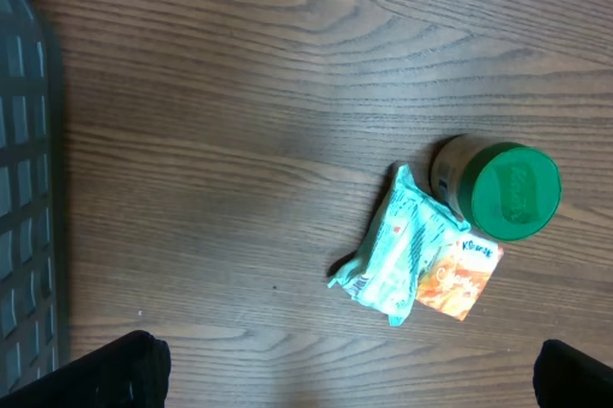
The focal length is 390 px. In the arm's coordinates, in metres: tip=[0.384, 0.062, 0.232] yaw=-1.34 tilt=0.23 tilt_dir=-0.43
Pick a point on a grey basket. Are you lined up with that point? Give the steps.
Grey basket: pixel (14, 95)
Spot straight below the gripper: (308, 180)
Gap right in the picture ≈ -0.161 m
Gap up in the picture ≈ 0.063 m
Picture right, in the arm's axes = (cos(yaw), sin(yaw)) = (cos(-1.34), sin(-1.34)) = (0.229, -0.973)
Picture up, in the arm's axes = (-sin(yaw), cos(yaw)) = (0.973, 0.229)
Move = gap right * picture right + gap up * picture up = -0.161 * (0.229, -0.973) + 0.063 * (0.973, 0.229) = (0.024, 0.171) m
New position = tip + move = (0.384, 0.062) + (0.024, 0.171) = (0.408, 0.233) m
Distance to move = sqrt(0.024^2 + 0.171^2) = 0.173 m
Lined up (within 0.02 m)? 0.173 >= 0.02, so no
